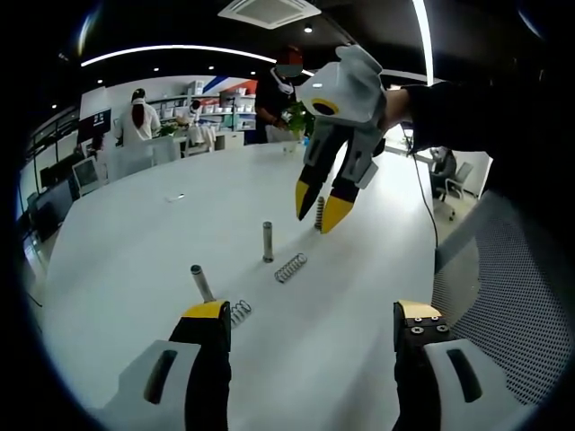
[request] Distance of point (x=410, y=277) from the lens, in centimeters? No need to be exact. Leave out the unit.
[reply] 24
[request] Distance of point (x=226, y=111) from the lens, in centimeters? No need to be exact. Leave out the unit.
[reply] 366
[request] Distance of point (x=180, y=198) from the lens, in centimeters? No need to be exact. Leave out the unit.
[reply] 42
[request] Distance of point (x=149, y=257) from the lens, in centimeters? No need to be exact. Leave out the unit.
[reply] 23
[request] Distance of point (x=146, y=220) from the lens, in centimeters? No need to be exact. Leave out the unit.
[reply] 32
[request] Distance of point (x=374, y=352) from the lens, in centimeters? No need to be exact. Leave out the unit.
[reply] 15
